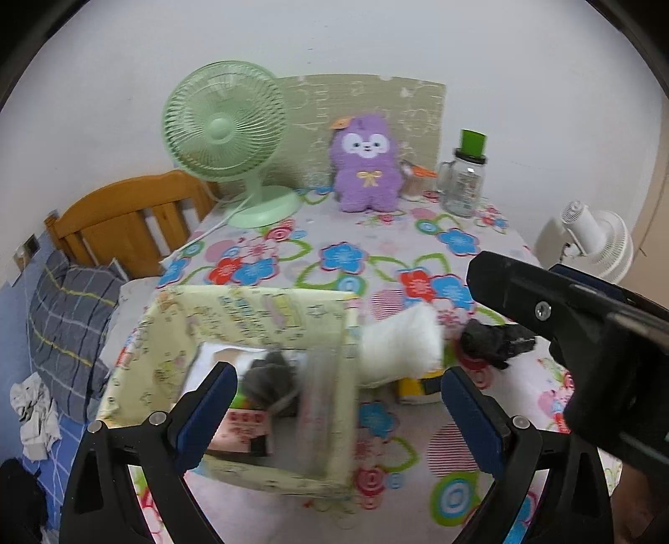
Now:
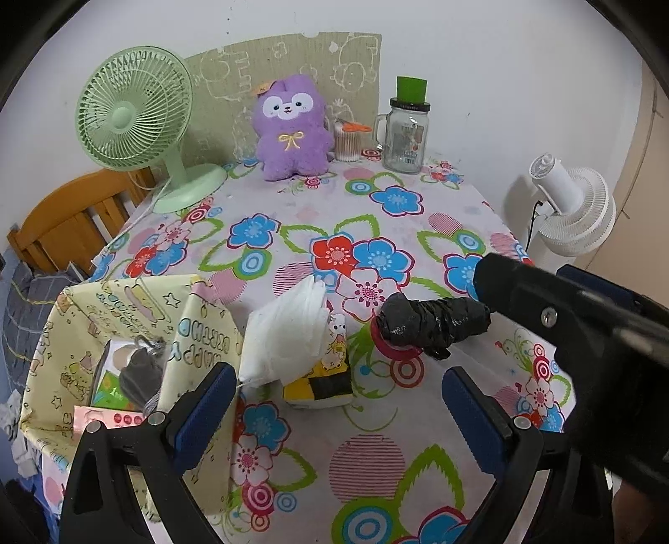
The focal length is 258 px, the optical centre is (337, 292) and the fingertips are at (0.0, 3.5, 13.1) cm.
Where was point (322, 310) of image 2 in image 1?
[435, 329]
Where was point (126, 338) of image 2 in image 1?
[230, 342]
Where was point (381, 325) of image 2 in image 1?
[466, 343]
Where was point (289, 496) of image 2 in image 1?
[397, 476]
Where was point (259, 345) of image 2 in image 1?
[380, 355]
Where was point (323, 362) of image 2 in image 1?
[427, 367]
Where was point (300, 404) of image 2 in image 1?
[409, 399]
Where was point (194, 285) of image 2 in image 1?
[350, 301]
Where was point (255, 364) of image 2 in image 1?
[376, 370]
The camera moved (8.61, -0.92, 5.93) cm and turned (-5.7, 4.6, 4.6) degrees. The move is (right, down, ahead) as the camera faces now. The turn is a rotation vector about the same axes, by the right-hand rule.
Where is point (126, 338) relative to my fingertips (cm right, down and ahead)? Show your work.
Match in image 1: (230, 342)
Lens distortion: too large to triangulate
Depth by eye ≈ 19.6 cm
Right of the camera ≈ -21.8 cm
Down from the camera ≈ 4.8 cm
Offset = (right, down, depth) - fingertips = (-21.8, 4.8, 19.6) - (0.0, 3.5, 13.1) = (-21.8, 1.3, 6.5) cm
Is that point where the fingertips would close? no
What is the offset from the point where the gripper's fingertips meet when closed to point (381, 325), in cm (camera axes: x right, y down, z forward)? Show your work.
Match in image 1: (466, 343)
Lens distortion: too large to triangulate
Depth by eye ≈ 20.5 cm
Right of the camera = (x - centre x) · depth / focal length = (381 - 337) · 20.5 / 258 = 3.5 cm
Down from the camera = (y - centre y) · depth / focal length = (325 - 292) · 20.5 / 258 = 2.6 cm
Offset = (right, down, depth) - fingertips = (3.5, 2.6, 20.5) - (0.0, 3.5, 13.1) = (3.5, -0.9, 7.4) cm
Is that point where the fingertips would close? no
